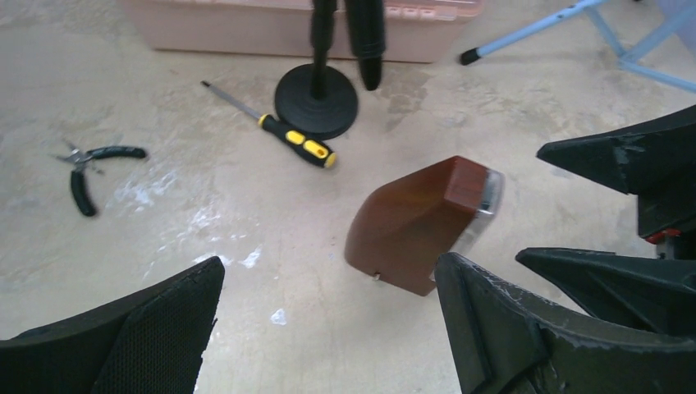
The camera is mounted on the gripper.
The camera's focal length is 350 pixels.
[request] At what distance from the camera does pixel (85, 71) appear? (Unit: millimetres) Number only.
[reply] 433
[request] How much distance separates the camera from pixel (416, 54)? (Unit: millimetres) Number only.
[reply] 484
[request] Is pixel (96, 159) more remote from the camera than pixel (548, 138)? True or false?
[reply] false
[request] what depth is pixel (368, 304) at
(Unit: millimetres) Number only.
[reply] 390
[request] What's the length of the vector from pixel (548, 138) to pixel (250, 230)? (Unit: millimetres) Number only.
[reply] 425
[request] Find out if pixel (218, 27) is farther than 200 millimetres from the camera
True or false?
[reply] true
